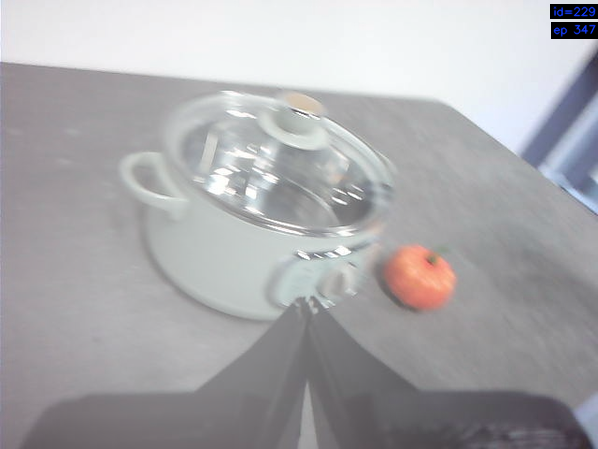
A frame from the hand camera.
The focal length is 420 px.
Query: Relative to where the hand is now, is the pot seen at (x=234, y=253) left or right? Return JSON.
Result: {"value": "left"}
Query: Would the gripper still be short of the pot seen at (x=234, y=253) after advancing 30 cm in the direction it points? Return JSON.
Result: {"value": false}
